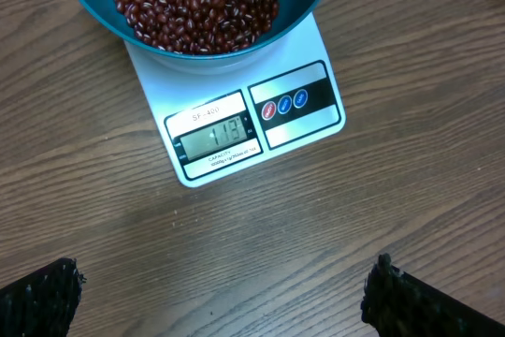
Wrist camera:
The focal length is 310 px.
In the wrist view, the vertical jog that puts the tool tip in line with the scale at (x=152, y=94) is 2.0 centimeters up.
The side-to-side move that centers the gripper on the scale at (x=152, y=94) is 6.0 centimeters left.
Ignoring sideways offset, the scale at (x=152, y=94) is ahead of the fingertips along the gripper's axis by 17.3 centimeters.
